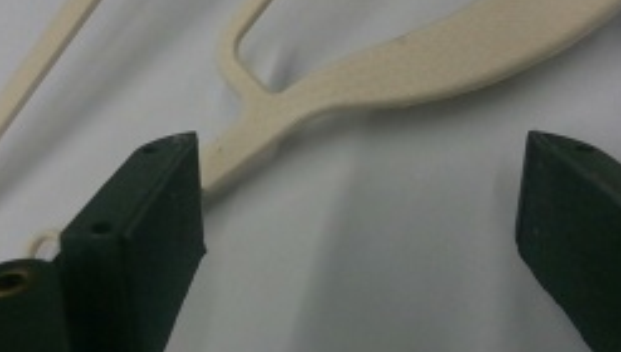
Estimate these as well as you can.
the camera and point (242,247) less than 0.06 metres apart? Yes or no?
No.
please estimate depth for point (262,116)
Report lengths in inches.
5.5 inches.
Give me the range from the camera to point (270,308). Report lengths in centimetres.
11.9 centimetres.
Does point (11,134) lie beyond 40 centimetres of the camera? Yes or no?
No.
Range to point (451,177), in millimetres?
115 millimetres.
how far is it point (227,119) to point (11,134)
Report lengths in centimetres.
8.5 centimetres.
